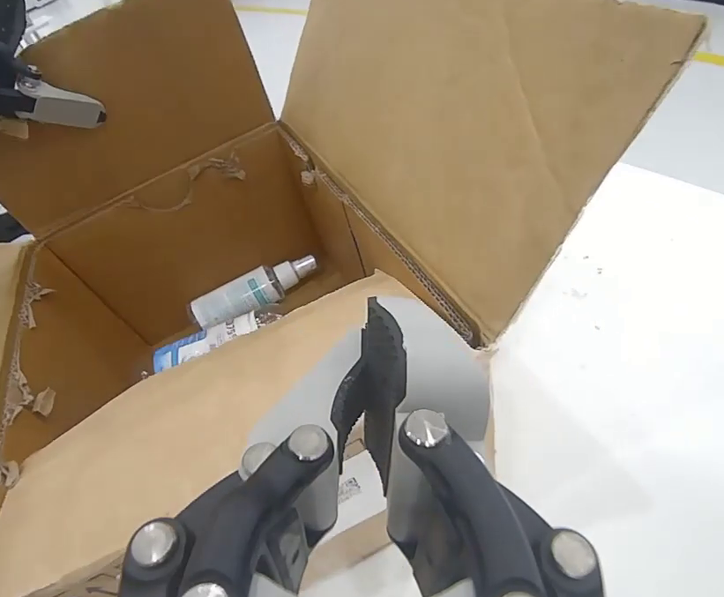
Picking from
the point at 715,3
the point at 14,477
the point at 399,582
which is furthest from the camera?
the point at 715,3

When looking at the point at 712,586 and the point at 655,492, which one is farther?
the point at 655,492

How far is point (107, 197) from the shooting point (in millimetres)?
354

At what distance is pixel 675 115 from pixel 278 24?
127.04 inches

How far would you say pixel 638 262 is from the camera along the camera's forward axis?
1.225 ft

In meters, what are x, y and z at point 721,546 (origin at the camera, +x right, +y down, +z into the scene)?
(0.213, 0.146, 0.222)

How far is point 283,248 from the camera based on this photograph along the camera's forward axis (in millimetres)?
445

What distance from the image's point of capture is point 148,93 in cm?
33.1

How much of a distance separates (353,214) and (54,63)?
0.23 m

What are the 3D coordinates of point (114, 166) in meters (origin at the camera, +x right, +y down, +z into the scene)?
(-0.202, -0.105, 0.345)

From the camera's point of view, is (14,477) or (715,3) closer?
(14,477)

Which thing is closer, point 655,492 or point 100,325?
point 655,492

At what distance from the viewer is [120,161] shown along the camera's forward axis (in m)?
0.35

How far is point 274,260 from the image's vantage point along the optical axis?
44.9 cm

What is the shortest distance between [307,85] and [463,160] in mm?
194

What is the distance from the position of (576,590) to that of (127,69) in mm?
394

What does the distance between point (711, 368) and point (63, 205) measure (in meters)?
0.52

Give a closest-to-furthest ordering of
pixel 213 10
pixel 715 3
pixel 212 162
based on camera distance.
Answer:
pixel 213 10, pixel 212 162, pixel 715 3

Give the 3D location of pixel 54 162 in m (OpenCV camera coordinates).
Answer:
(-0.237, -0.103, 0.326)

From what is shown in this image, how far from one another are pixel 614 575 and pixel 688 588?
0.133 ft

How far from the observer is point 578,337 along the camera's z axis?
0.34m

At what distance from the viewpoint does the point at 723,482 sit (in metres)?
0.24

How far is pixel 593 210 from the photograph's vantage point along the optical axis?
1.412 ft
